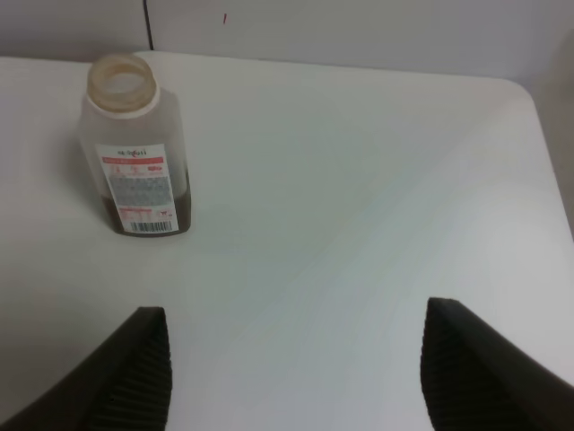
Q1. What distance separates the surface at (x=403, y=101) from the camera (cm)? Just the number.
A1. 53.7

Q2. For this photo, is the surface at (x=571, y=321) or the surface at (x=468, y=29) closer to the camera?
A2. surface at (x=571, y=321)

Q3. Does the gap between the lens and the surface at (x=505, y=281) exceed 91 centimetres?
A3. No.

